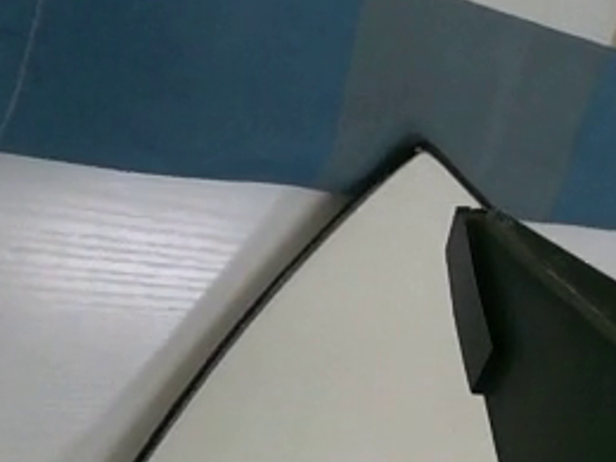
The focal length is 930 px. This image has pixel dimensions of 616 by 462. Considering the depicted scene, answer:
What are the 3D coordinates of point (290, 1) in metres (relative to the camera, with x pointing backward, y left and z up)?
(-0.336, 0.007, 0.084)

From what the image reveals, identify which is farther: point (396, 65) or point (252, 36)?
point (396, 65)

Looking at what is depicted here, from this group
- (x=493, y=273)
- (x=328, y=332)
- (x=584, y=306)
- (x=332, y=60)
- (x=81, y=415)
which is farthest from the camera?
(x=328, y=332)

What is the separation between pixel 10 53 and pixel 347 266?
177 mm

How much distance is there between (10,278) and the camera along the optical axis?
0.337m

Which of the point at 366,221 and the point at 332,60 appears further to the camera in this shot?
the point at 366,221

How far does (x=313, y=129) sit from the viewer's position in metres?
0.362

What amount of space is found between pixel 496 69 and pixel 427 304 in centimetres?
11.7

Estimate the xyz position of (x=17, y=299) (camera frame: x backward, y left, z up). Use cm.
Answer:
(-34.3, 10.7, -2.5)

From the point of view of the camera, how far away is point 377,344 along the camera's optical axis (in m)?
0.444

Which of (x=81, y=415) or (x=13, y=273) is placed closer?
(x=13, y=273)

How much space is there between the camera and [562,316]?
10.8 centimetres

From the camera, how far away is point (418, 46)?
0.374 m

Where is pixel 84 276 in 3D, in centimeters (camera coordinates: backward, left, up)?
(-35.2, 8.5, -1.7)

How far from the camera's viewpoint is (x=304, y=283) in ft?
1.299

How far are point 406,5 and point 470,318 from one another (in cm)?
23.5

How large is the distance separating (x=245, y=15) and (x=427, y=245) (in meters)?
0.148

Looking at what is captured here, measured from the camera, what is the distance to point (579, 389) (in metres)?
0.104

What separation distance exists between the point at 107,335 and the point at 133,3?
134mm

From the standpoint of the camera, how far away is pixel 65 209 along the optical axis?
33.6 cm

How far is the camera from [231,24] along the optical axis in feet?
1.078

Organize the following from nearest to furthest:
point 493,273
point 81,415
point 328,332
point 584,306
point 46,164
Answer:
point 584,306
point 493,273
point 46,164
point 81,415
point 328,332

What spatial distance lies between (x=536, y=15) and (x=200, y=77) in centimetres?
15.8
